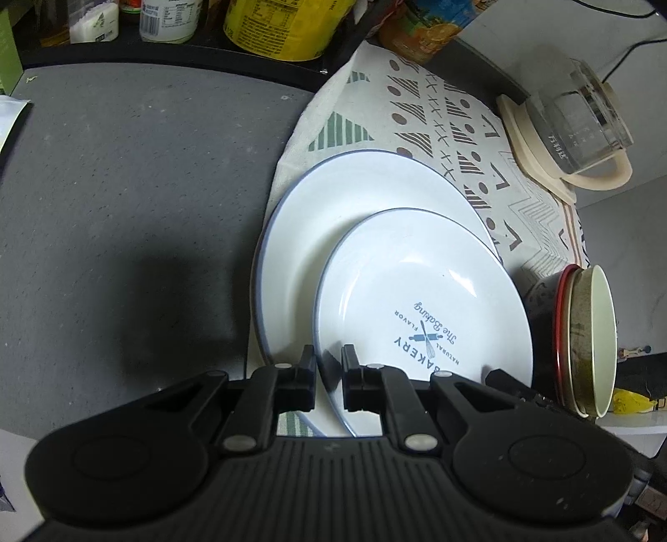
d(the surface at 520,261, the surface at 441,88):
9.8 inches
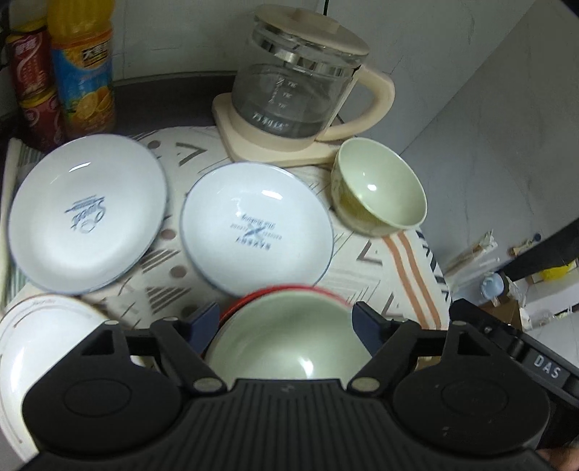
d(the surface at 489,134, the surface at 460,83):
7.9 inches
